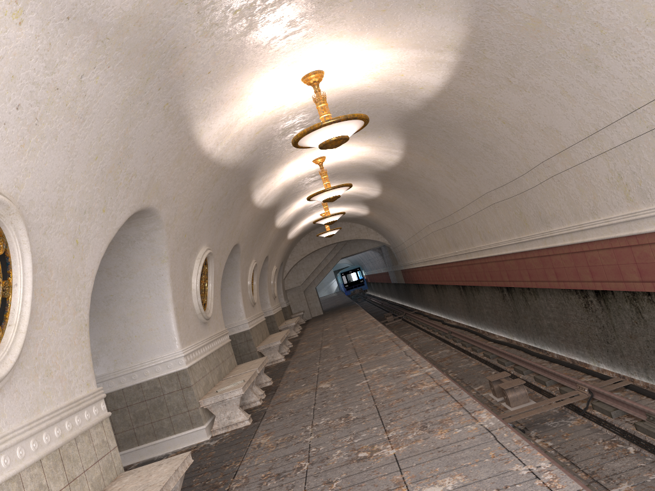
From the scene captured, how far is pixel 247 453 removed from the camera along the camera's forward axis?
610 centimetres

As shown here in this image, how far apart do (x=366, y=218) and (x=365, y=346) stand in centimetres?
1218

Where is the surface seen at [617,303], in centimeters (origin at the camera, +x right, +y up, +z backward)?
(383, -76, -749)

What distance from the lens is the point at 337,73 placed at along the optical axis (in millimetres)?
7234

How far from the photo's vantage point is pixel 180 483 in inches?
178

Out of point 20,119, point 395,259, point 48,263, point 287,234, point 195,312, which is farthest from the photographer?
point 395,259

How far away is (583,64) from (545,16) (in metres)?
0.67

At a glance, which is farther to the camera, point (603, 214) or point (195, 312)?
point (195, 312)

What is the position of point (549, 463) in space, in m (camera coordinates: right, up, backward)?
(1.40, -1.37, -3.57)

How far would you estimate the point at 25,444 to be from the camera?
3574mm

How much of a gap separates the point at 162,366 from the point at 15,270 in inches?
161

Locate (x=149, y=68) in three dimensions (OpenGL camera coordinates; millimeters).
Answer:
(-1426, 1426, -4558)

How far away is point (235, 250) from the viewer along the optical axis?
41.5ft

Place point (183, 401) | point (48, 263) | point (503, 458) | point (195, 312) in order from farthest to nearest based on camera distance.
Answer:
1. point (195, 312)
2. point (183, 401)
3. point (48, 263)
4. point (503, 458)

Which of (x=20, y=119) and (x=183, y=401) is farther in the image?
(x=183, y=401)

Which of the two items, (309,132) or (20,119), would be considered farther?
(309,132)

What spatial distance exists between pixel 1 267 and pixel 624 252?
641 cm

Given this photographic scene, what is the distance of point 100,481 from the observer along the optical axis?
4.36 meters

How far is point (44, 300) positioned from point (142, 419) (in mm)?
3845

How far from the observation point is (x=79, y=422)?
4316 millimetres

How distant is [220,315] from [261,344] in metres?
3.56

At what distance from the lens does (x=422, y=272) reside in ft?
69.5

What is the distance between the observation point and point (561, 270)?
8.70m
